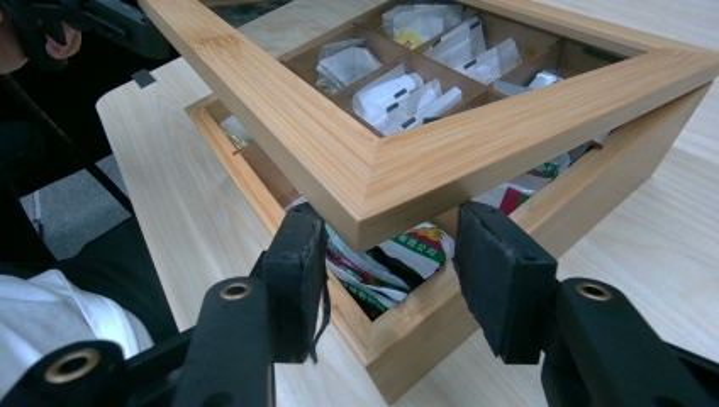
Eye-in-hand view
Input: What's the camera depth reading for the spot at (473,168), in cm?
Output: 8.9
Input: 40 centimetres — is the spot at (404,53) closer than that to the camera?
Output: Yes
Input: So how far away from us is the spot at (531,311) in this picture, in cm?
Output: 7.1
Input: distance camera the spot at (479,226)
(Unit: cm)
Output: 8.4
Input: the camera and the spot at (263,102) more than 5.9 centimetres apart?
Output: Yes
Input: Between the spot at (531,311) and the spot at (404,53), how far is it, in cm?
Output: 22.9
Input: How far does the camera sit from the spot at (177,85), in cm?
Output: 44.7
Input: How far is the spot at (604,199) from me, looking through this camera, in cm?
Output: 20.4
